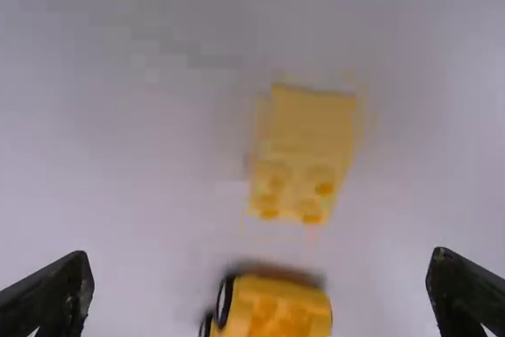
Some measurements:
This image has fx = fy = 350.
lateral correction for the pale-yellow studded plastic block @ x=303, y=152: Right.
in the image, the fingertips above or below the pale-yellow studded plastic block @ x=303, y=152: Below.
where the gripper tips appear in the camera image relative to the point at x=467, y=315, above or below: Above.
